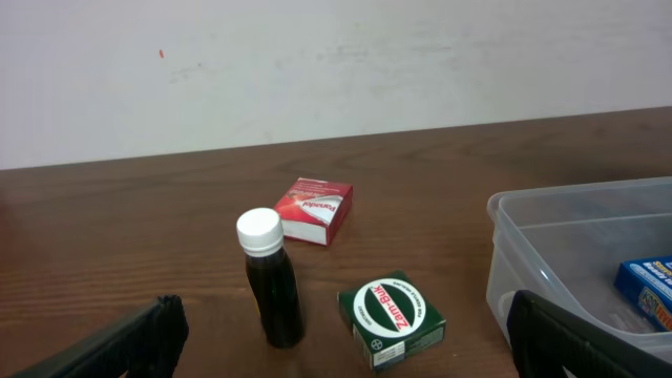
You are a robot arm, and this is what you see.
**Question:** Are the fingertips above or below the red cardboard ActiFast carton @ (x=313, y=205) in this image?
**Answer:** below

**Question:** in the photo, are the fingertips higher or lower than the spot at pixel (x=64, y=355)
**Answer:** higher

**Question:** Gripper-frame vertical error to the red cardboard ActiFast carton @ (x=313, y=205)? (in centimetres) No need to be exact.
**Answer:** down 11 cm

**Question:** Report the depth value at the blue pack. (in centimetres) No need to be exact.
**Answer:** 26 cm

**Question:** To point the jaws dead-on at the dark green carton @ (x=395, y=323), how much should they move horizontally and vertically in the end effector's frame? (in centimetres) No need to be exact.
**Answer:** right 4 cm, down 13 cm

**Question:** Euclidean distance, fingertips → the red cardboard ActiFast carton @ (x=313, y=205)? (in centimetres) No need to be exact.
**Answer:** 28 cm

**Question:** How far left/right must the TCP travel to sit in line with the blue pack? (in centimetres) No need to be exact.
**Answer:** right 24 cm

